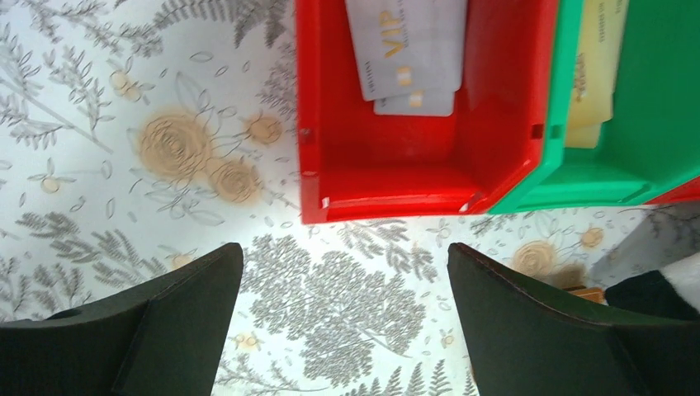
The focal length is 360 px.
z offset the green tray seen at x=636, y=176 from pixel x=144, y=53 = 3.3 cm
pixel x=669, y=283 z-depth = 26.2 cm
farther from lens, pixel x=131, y=330 or pixel x=278, y=223 = pixel x=278, y=223
Euclidean distance pixel x=517, y=275 to pixel x=412, y=255 = 16.5 cm
3D dist the green tray seen at x=636, y=176 to pixel x=669, y=283 = 9.3 cm
pixel x=376, y=315 observed depth = 27.4 cm
distant one of pixel x=412, y=255, pixel x=517, y=275 = pixel x=412, y=255
